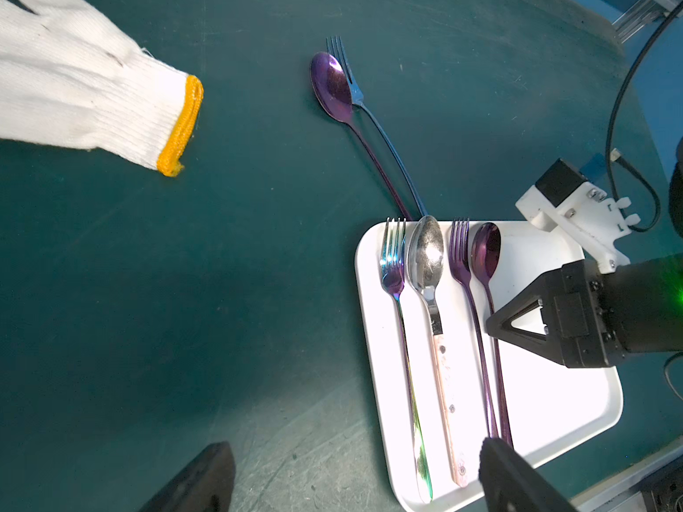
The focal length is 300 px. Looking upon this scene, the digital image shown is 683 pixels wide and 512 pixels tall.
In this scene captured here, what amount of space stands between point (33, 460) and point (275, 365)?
127 mm

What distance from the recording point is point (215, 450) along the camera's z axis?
86 millimetres

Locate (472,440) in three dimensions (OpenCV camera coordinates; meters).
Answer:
(0.112, 0.147, 0.241)

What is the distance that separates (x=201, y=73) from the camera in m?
0.24

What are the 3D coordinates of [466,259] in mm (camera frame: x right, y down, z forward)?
(120, 4, 278)

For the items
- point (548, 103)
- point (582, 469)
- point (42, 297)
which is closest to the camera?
point (42, 297)

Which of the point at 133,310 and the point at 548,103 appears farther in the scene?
the point at 548,103

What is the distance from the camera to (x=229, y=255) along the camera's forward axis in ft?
0.71

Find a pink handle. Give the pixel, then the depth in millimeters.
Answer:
(426,261), 246 millimeters

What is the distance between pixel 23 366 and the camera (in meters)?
0.17

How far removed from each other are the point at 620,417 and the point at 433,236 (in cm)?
31.0

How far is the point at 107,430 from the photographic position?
0.561 feet

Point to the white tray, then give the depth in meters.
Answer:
[557, 393], 0.285 meters

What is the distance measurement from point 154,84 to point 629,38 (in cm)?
83.2

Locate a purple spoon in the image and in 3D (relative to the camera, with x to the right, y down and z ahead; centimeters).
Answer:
(485, 254), at (13.9, -0.1, 27.7)

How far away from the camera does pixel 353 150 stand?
273mm

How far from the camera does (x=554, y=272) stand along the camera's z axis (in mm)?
213

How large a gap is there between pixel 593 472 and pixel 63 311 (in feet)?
1.53

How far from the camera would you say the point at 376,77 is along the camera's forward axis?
0.999ft

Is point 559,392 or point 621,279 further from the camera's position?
point 559,392

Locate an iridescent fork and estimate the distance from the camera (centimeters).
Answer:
(390,265), 24.6 centimeters

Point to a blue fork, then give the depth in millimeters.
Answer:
(352, 88), 285 millimeters
